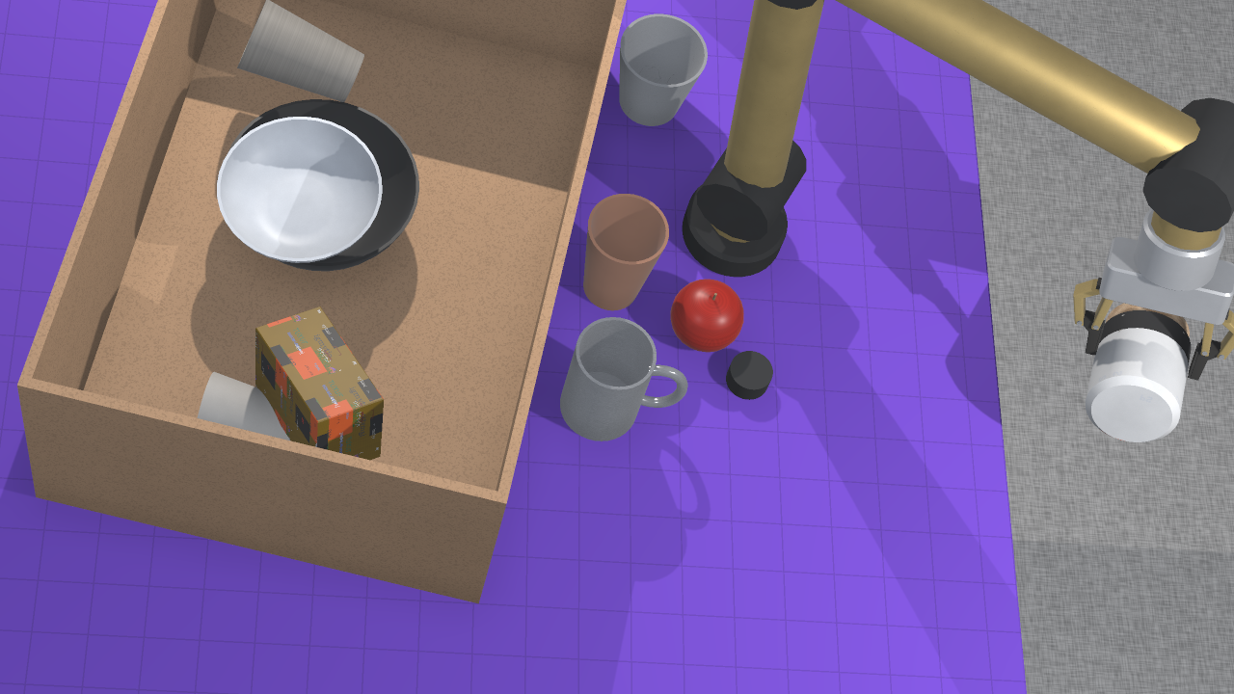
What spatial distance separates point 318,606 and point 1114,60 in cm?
196.6

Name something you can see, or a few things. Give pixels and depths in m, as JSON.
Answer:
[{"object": "box", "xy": [318, 386], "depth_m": 1.940}]

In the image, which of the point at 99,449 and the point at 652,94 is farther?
the point at 652,94

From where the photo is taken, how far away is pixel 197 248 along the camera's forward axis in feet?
7.041

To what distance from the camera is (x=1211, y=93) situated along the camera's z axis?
3536 millimetres

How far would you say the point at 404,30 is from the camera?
2298 mm

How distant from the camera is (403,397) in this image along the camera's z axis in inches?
82.96

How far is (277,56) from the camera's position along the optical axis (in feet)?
6.977

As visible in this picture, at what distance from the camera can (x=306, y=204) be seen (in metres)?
2.113

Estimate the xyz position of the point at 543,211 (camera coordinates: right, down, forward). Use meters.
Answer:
(-0.072, -0.132, 2.224)

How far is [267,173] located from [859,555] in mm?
652

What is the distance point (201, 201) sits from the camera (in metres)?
2.170

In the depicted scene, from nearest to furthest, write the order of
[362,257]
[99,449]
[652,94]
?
1. [99,449]
2. [362,257]
3. [652,94]

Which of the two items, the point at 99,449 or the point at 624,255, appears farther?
the point at 624,255

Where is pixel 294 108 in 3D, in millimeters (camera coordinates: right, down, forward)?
(-305, -226, 2163)

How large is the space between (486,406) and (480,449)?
0.045m

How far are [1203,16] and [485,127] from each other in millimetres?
1737

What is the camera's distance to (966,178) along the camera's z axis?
2.323 metres
